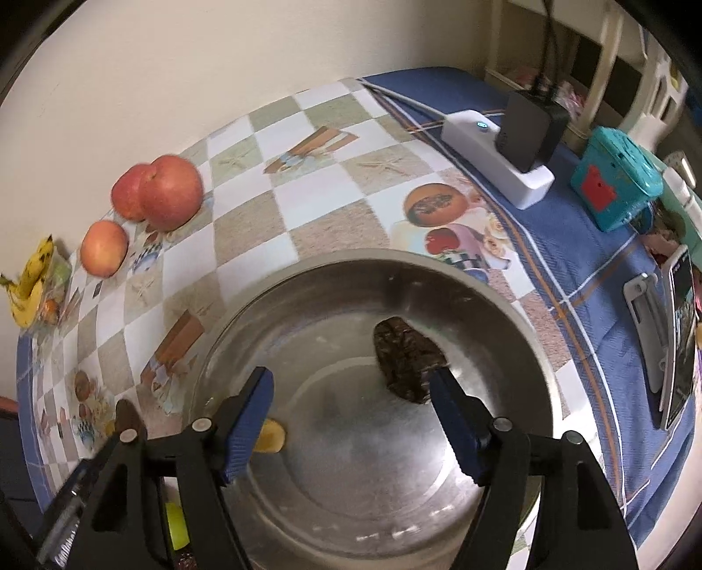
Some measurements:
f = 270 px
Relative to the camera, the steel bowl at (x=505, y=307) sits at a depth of 13.5 centimetres.
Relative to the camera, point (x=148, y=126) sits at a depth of 23.0 centimetres.
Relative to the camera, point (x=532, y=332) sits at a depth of 12.7 centimetres.
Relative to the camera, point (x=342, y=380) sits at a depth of 16.7 centimetres.
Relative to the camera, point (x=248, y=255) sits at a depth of 19.8 centimetres.
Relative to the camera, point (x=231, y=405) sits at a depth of 8.0 centimetres.
